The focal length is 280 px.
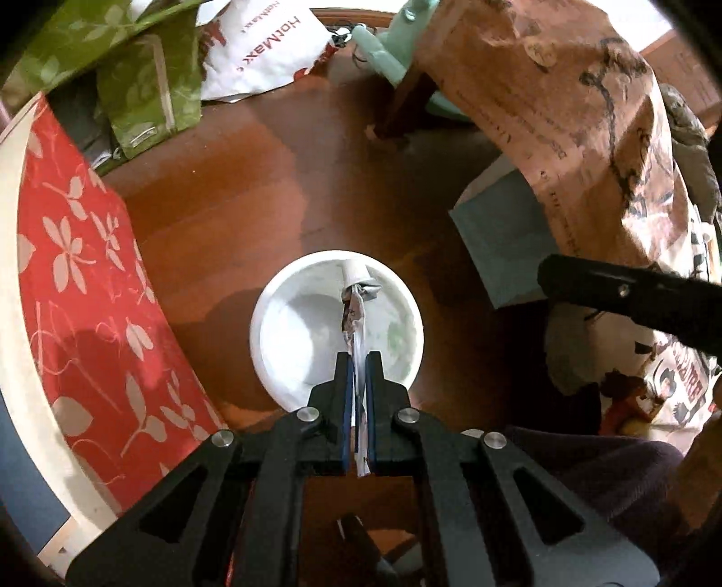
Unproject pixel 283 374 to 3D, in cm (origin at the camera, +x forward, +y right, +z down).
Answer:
(38.3, -11.5, 12.2)

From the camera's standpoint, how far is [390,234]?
525mm

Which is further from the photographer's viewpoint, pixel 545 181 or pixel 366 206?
pixel 366 206

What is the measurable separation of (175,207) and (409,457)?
1.733ft

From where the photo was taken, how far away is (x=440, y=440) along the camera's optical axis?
67mm

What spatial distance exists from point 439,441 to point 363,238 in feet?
1.52

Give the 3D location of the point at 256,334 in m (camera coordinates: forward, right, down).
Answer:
(0.253, -0.102, 0.042)

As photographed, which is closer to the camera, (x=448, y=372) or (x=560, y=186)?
(x=560, y=186)

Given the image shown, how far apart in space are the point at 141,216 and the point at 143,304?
0.21 m

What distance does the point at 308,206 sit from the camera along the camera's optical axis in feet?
1.59

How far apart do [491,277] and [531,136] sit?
362mm

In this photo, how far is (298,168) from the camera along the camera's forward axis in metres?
0.49

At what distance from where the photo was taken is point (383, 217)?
0.53 m

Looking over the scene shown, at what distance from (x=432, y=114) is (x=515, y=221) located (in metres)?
0.41

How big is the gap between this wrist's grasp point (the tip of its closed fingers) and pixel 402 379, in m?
0.18

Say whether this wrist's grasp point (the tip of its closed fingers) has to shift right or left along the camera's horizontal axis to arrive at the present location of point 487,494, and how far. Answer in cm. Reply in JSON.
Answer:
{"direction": "right", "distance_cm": 3.1}

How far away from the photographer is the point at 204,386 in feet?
1.24

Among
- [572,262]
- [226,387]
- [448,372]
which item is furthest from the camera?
[448,372]

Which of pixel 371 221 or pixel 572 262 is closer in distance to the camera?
pixel 572 262

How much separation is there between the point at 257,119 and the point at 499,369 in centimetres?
76.5

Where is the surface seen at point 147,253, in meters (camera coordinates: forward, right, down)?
(0.378, -0.377, -0.067)

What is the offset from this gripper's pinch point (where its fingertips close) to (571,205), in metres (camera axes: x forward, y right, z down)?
(0.097, 0.229, -0.129)

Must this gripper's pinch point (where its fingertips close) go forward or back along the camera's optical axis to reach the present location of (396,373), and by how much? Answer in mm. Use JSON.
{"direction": "forward", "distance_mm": 184}

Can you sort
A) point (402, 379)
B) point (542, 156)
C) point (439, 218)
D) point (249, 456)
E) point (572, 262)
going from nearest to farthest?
point (249, 456)
point (572, 262)
point (542, 156)
point (402, 379)
point (439, 218)

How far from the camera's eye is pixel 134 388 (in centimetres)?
17.7

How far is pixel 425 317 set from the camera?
0.52 meters

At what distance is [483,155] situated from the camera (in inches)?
26.02
